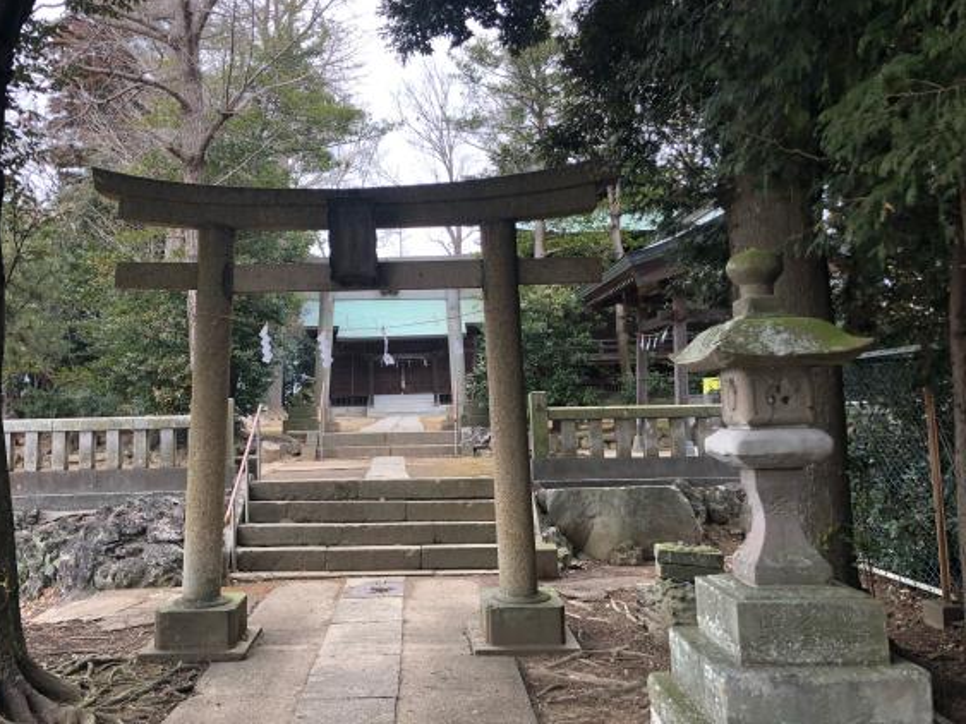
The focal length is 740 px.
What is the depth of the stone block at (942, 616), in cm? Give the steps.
Edge pixels: (922, 614), (963, 614)
Real span ≈ 30.8 cm
Span in pixels = 963 - 922 = 41 px
Depth = focal length × real span / span in pixels = 740 × 30.8 / 41 = 555.9 cm
